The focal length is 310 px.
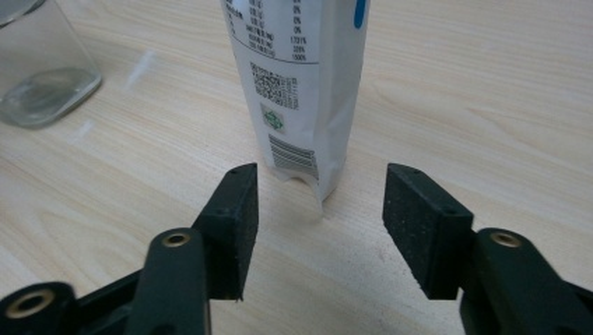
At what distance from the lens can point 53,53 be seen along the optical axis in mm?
191

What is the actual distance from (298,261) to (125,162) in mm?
128

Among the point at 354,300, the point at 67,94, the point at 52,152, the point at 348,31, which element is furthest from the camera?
the point at 67,94

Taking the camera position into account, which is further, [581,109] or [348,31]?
[581,109]

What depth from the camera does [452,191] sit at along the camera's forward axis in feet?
0.561

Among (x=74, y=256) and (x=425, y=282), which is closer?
(x=425, y=282)

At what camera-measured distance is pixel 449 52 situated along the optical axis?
250mm

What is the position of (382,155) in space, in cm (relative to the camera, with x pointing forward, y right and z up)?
(18.8, 5.4, 0.7)

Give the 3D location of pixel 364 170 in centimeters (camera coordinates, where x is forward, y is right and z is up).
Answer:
(18.2, 4.1, -0.2)

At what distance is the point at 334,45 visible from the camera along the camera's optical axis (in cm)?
9.5

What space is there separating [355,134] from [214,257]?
0.146 m

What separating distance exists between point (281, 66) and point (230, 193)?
0.048 m

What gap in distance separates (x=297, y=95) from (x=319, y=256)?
82 millimetres

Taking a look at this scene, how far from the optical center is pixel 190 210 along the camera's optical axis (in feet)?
0.555

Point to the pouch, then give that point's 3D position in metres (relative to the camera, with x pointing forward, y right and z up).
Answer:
(301,90), at (0.108, 0.002, 0.027)

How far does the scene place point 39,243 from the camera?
0.160 meters

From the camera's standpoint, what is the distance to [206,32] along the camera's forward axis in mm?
284

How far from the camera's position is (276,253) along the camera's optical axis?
0.152 metres
